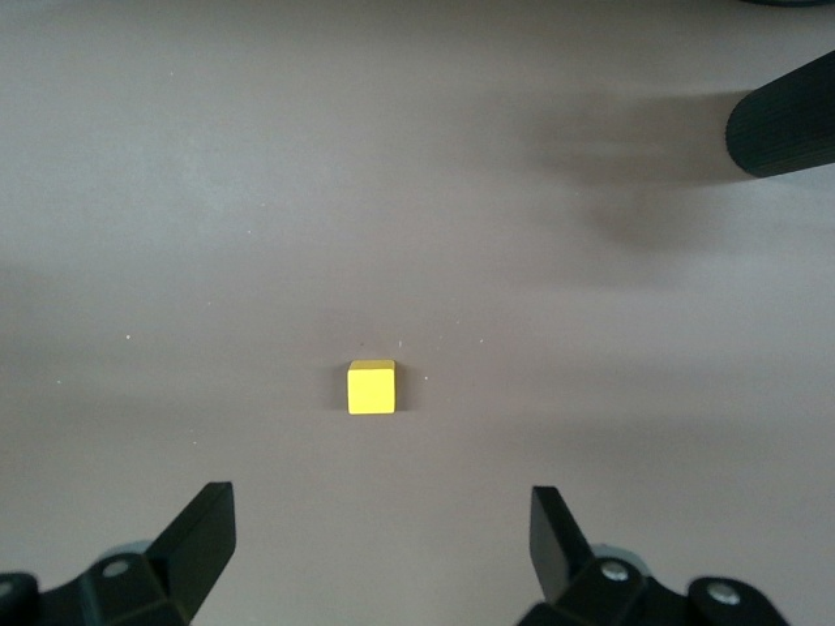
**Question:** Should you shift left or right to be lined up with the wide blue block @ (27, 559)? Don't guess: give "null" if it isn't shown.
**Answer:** null

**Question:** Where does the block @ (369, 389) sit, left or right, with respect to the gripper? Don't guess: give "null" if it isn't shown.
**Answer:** left

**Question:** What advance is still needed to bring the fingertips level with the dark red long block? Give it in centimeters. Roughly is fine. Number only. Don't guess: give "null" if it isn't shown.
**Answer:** null

